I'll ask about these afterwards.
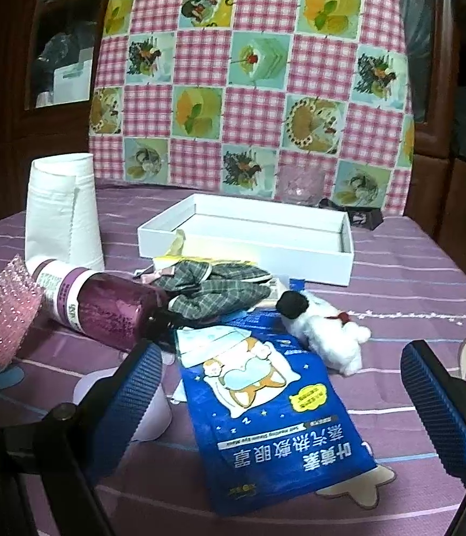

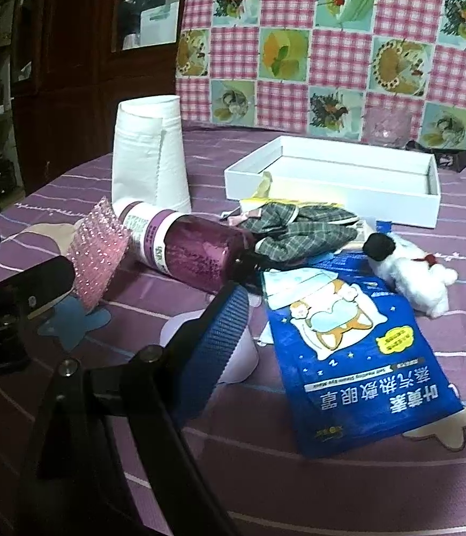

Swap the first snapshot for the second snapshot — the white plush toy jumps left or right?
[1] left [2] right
[2] right
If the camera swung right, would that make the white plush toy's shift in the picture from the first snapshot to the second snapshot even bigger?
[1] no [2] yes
[1] no
